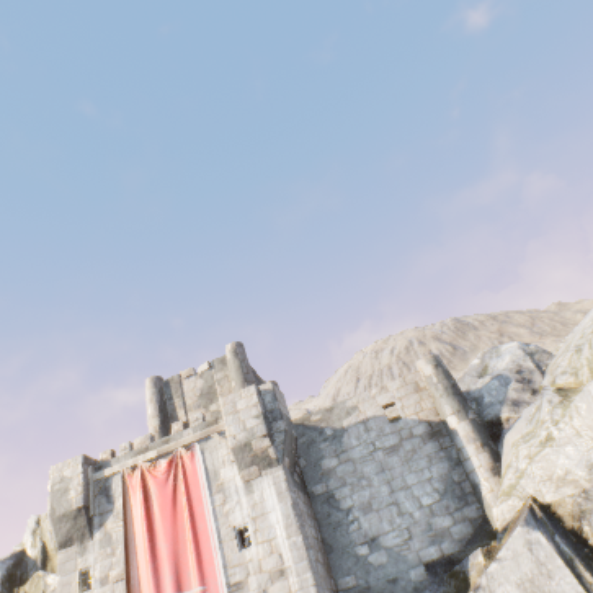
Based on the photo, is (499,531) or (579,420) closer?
(579,420)

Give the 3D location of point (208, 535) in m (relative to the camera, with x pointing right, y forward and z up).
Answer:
(-3.12, 18.48, -7.86)

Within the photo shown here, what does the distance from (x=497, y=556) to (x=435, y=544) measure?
271 centimetres

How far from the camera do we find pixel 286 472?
1914cm

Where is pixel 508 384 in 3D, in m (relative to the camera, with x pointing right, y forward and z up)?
(7.89, 21.99, -3.22)

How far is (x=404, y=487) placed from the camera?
2060cm

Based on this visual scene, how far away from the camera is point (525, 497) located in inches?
725

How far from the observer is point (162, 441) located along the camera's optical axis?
810 inches

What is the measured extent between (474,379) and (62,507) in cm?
1730

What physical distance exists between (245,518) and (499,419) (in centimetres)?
972

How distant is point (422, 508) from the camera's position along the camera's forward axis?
20.1 meters

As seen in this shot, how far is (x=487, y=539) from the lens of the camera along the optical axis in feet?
62.3

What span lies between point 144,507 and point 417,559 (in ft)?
30.9

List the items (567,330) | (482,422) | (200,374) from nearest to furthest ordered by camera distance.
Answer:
(482,422) → (200,374) → (567,330)

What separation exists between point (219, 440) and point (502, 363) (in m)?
12.1

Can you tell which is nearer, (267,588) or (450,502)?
(267,588)

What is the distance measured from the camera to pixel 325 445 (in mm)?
22001

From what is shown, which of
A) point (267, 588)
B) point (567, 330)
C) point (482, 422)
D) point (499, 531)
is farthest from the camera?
point (567, 330)

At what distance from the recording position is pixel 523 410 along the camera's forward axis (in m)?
20.3

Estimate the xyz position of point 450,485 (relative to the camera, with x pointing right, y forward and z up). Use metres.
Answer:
(5.12, 20.24, -6.45)

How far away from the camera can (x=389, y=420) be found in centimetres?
2217

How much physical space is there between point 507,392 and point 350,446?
6.23 m
